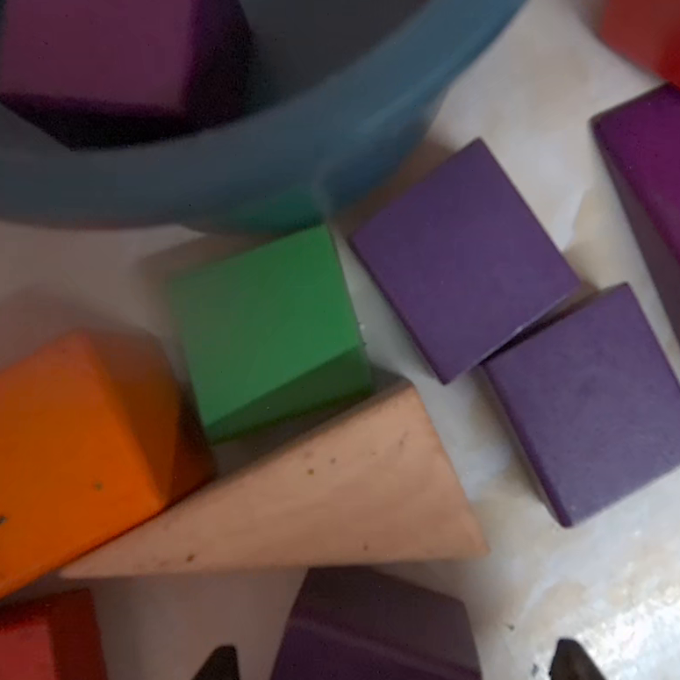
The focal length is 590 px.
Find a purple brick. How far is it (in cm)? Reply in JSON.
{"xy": [471, 272], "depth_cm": 10.1}
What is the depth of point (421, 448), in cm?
8.7
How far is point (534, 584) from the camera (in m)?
0.114
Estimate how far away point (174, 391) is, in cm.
11.1
